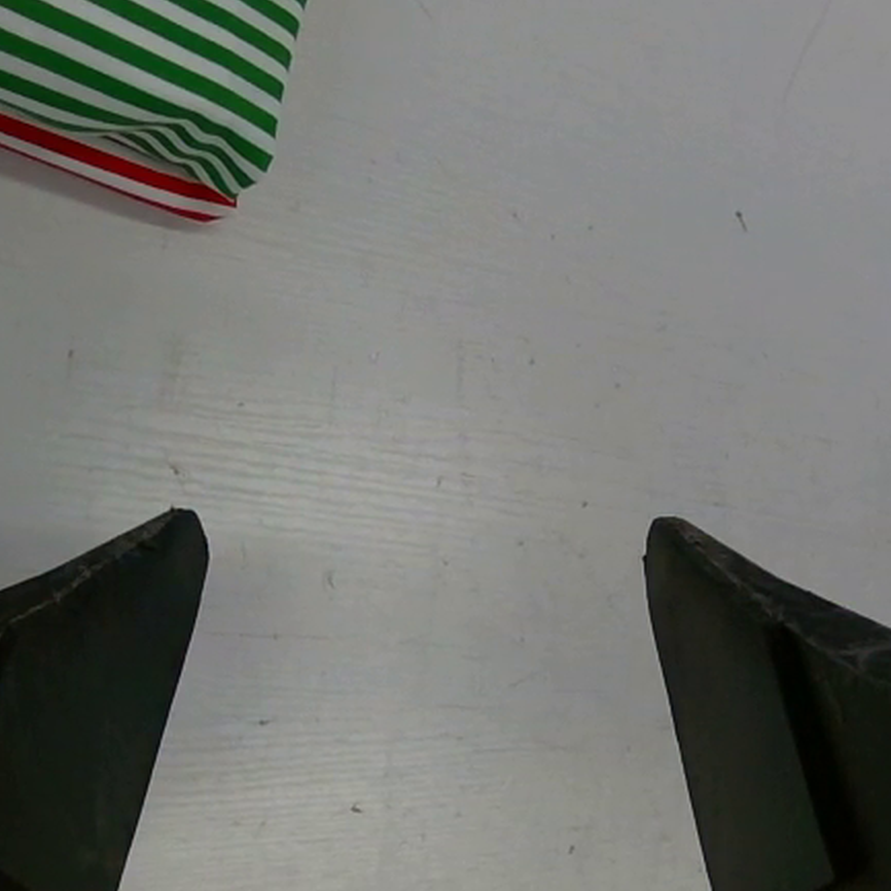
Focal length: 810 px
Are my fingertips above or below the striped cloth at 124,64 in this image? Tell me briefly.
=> The fingertips appear below the striped cloth at 124,64 in the image.
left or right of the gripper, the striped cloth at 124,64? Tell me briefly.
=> Relative to the gripper, the striped cloth at 124,64 is on the left.
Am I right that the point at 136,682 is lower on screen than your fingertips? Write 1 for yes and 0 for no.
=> 1.
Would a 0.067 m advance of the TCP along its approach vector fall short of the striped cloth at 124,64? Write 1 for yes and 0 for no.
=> 1
